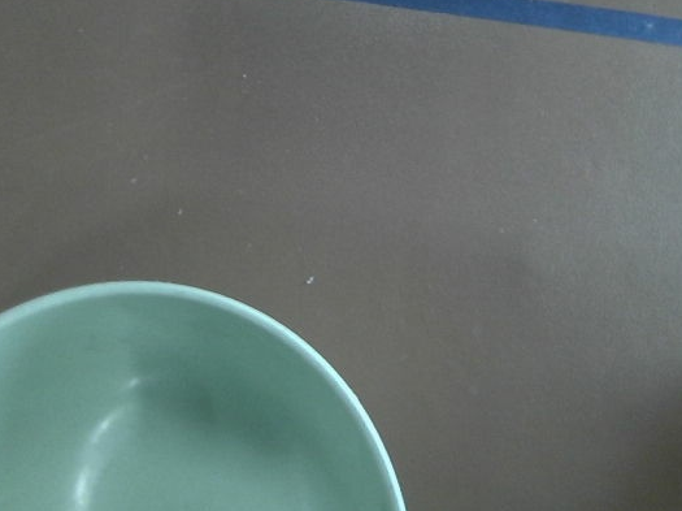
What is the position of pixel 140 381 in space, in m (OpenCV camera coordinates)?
(-0.061, 0.038, 0.185)

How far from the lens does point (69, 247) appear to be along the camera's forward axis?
0.651 feet

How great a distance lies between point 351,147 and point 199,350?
0.270ft

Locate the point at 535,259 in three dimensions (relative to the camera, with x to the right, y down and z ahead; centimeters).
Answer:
(6.5, 0.1, 20.1)

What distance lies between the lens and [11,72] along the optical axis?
0.203 m

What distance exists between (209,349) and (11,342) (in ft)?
0.172

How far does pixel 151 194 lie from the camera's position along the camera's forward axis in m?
0.200

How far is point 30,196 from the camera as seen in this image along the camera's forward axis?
0.655ft

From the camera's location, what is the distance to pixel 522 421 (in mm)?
196

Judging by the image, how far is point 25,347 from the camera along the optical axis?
0.162 meters

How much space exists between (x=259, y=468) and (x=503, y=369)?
84 mm

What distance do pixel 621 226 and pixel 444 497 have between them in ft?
0.349

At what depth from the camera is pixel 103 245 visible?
0.199 m

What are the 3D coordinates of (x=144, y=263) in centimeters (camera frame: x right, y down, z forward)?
(-6.4, 0.3, 19.8)

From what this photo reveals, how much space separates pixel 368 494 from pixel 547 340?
0.076 meters

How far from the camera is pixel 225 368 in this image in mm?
185

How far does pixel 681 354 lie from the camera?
0.198 meters

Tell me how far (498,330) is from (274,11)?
13.3 cm
